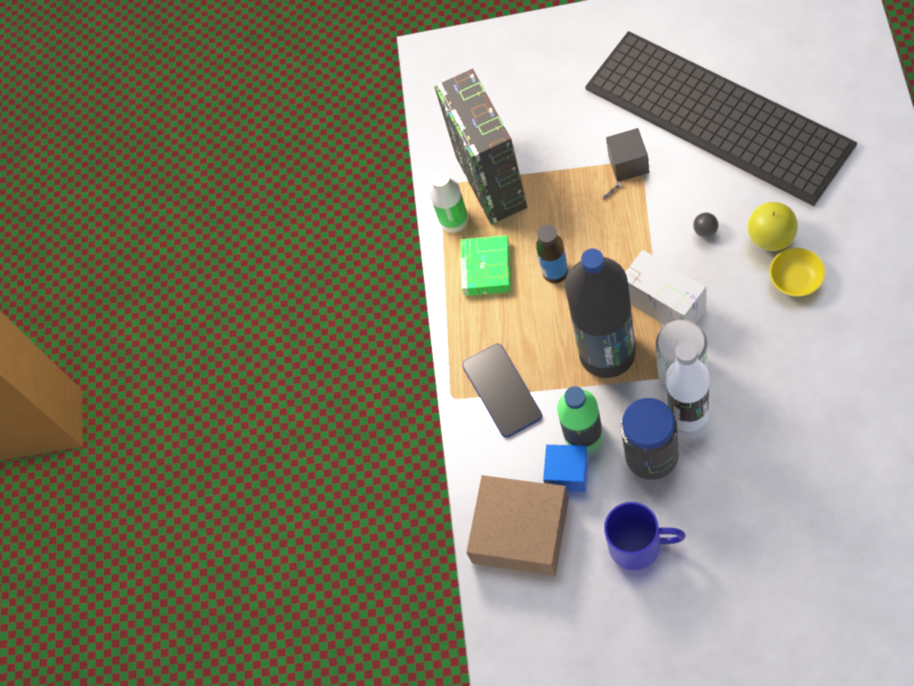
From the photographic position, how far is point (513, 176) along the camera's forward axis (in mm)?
2232

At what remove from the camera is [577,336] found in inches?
82.59

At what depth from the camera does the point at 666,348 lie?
2070 mm

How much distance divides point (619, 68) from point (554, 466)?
719mm

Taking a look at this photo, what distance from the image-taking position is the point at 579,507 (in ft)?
6.92

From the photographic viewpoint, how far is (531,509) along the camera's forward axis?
2.06m

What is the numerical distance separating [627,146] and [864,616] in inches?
31.91

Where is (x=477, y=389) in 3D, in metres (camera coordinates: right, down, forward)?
(0.031, 0.071, 2.203)

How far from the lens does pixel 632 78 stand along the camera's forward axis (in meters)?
2.38

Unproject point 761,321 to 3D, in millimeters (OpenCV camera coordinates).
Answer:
(465, -33, 2183)

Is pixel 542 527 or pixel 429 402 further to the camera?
pixel 429 402

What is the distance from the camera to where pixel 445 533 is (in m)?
2.91

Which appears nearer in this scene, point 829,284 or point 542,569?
point 542,569

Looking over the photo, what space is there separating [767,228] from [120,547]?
1.57m

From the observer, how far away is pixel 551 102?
7.896 ft

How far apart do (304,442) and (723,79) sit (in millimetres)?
1214
